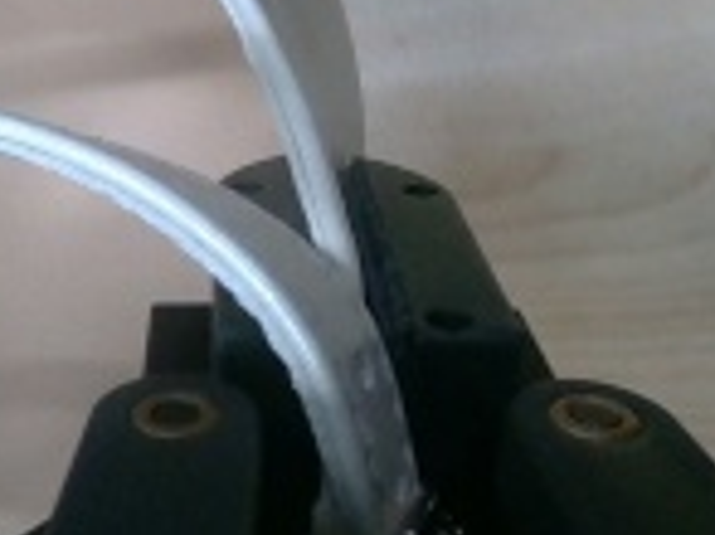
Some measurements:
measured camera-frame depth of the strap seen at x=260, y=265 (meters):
0.08
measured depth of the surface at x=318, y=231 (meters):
0.10
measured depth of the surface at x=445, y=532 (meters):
0.08
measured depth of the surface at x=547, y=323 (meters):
0.23
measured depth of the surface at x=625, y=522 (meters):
0.07
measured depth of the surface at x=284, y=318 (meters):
0.08
